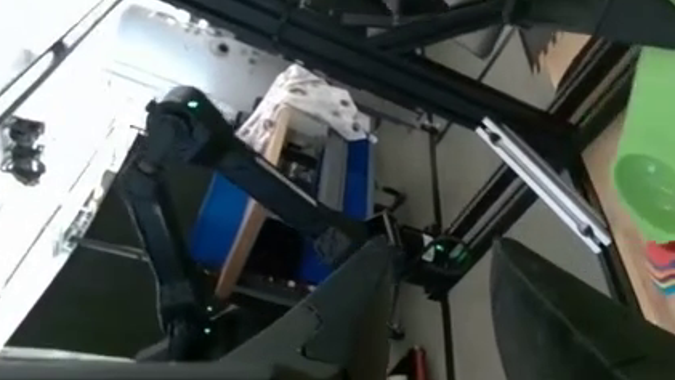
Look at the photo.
Input: Is pixel <438, 318> less than 11ft from the camera? (yes/no)
Output: yes
Input: Pixel <670, 173> from pixel <472, 181>, distance in feet? No need to be exact. Digits only.
Output: 8
Input: the depth at pixel <282, 199> in feet? No need to be exact. Digits only.
Output: 2
Input: Depth of pixel <472, 181> from the viewer in feet? No need to be exact. Digits only.
Output: 8
Input: Report the point-to-point distance between pixel <438, 318> and pixel <282, 199>. (in feet) No need to be exact. Digits only.
Output: 6
Input: From the camera, how far is pixel <212, 242> in feet? No need to be exact. Digits only.
Output: 8
